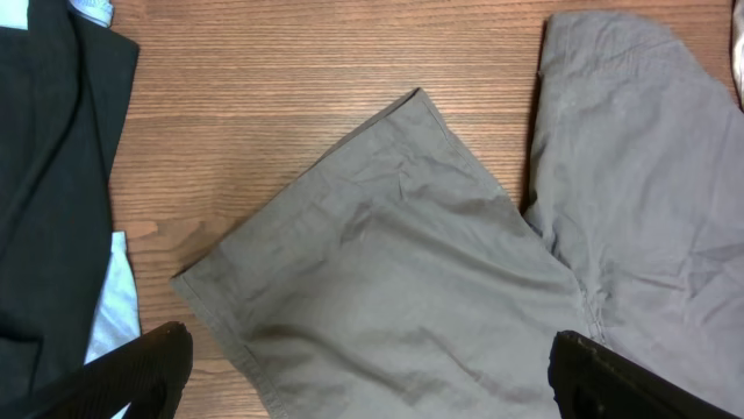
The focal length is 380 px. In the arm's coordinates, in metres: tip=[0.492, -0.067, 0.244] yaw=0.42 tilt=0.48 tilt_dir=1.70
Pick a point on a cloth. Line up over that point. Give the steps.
Cloth: pixel (68, 62)
Going straight down, the gripper lands at: (331, 246)
Error right in the picture ≈ -0.205 m
Error up in the picture ≈ 0.144 m
Picture right, in the arm's axes = (cos(yaw), sin(yaw)) = (cos(0.42), sin(0.42)) = (0.913, 0.408)
Picture up, in the arm's axes = (-sin(yaw), cos(yaw)) = (-0.408, 0.913)
Move = error right × picture right + error up × picture up = -0.205 × (0.913, 0.408) + 0.144 × (-0.408, 0.913) = (-0.246, 0.048) m
Target = tip + move = (0.492, -0.067) + (-0.246, 0.048) = (0.246, -0.019) m
Length of the move = √((-0.246)² + 0.048²) = 0.251 m
Lined up to begin with (within 0.02 m)? 0.251 ≥ 0.02, so no
